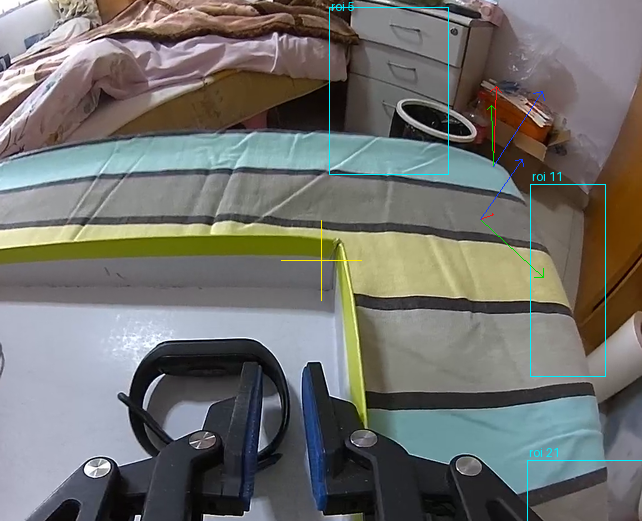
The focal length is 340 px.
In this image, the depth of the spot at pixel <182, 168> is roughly 233mm.
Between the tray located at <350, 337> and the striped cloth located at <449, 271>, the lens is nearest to the tray.
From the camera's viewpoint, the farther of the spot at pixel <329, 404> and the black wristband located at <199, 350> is the black wristband located at <199, 350>.
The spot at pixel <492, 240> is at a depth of 205mm.
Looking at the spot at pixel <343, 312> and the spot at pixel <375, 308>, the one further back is the spot at pixel <375, 308>.
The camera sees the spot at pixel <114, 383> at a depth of 126mm.
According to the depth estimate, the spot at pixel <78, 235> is 187mm from the camera.
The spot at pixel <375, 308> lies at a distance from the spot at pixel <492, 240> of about 102mm.
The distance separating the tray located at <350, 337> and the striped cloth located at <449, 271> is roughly 90mm.
